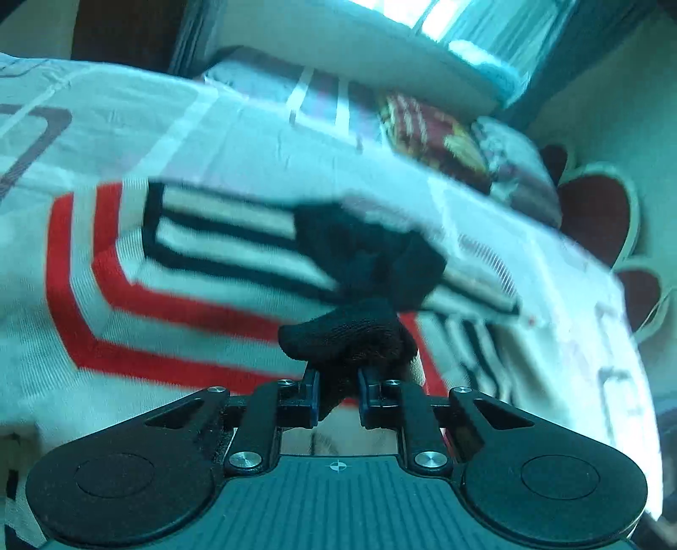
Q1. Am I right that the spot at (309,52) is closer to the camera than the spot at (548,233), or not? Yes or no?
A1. No

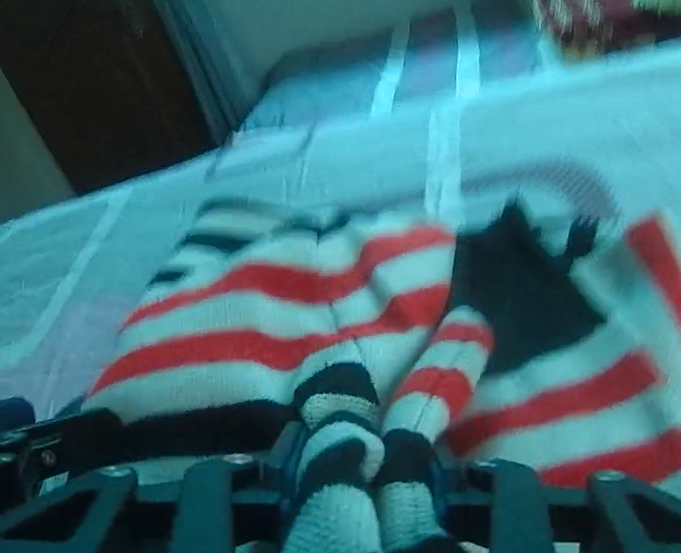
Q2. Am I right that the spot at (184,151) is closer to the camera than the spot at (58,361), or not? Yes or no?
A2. No

